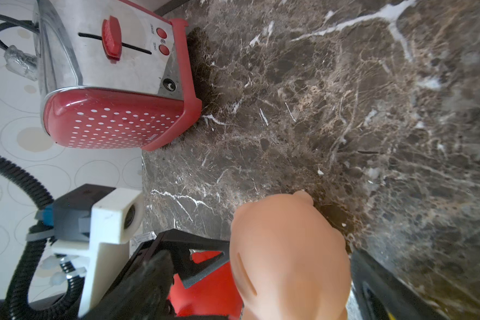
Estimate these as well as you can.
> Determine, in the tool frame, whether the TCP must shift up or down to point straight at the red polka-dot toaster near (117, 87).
Up
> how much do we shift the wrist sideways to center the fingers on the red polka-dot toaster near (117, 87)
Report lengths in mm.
Left: 192 mm
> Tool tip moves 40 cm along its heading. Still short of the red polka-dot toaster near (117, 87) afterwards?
No
